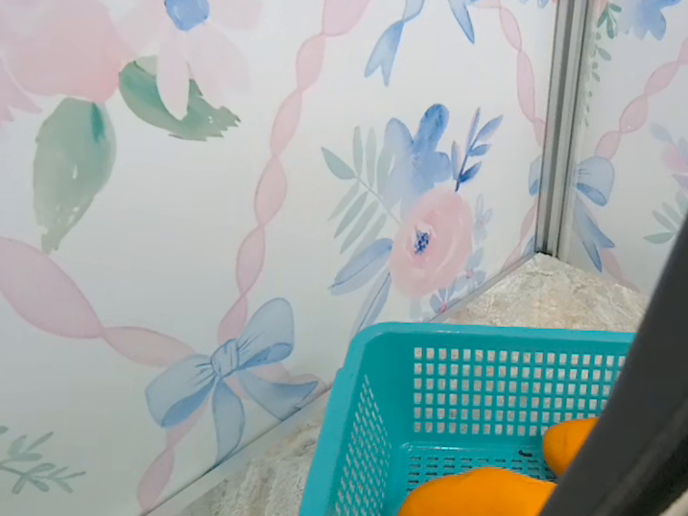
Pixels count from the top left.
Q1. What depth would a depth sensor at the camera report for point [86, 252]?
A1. 0.491 metres.

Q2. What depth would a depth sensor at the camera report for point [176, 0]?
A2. 0.488 metres.

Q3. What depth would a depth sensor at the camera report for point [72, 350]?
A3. 0.502 metres.

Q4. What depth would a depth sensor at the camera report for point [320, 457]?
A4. 0.438 metres.

